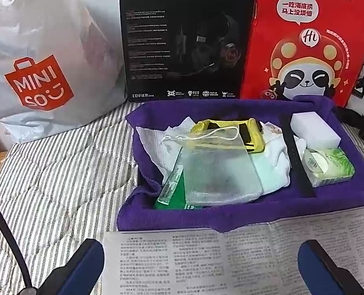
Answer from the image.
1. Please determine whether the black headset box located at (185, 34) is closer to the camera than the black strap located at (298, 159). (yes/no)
no
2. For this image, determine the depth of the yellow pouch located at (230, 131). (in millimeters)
~326 mm
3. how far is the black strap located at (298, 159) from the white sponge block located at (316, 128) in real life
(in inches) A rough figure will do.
~3 in
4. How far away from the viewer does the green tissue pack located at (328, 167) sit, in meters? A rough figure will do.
~0.30 m
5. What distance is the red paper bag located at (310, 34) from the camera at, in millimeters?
~346 mm
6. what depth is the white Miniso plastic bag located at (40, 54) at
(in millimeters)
~267 mm
